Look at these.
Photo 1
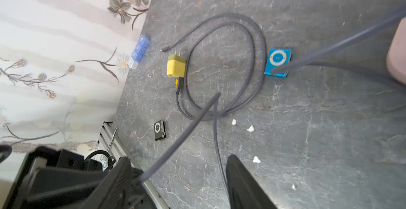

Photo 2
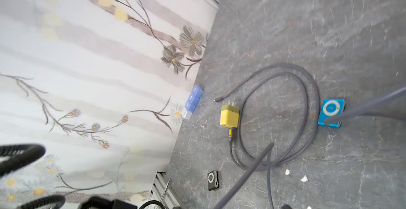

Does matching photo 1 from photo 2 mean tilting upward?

no

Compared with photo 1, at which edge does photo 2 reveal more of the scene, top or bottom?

top

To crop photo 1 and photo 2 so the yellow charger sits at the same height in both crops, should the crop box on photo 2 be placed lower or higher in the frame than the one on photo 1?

lower

